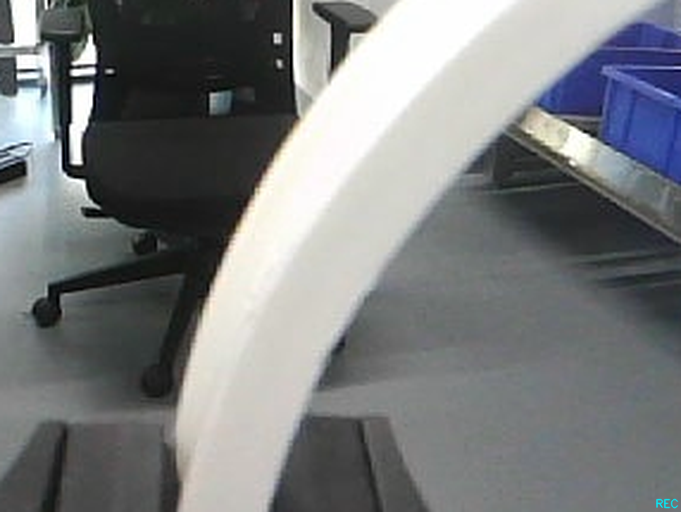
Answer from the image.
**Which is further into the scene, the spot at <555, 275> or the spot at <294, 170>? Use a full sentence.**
Between the spot at <555, 275> and the spot at <294, 170>, the one lying at greater depth is the spot at <555, 275>.

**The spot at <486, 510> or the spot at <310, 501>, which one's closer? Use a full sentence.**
Weighing the spot at <310, 501> against the spot at <486, 510> for camera distance, the nearer is the spot at <310, 501>.

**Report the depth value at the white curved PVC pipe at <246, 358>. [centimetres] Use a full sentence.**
The white curved PVC pipe at <246, 358> appears at a camera distance of 7.8 cm.

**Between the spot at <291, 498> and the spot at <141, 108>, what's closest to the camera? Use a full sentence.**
Weighing the spot at <291, 498> against the spot at <141, 108> for camera distance, the nearer is the spot at <291, 498>.

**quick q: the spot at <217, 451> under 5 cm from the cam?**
No.

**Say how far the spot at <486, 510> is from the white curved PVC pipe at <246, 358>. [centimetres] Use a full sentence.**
Measured in 3D, the distance from the spot at <486, 510> to the white curved PVC pipe at <246, 358> is 202.6 cm.

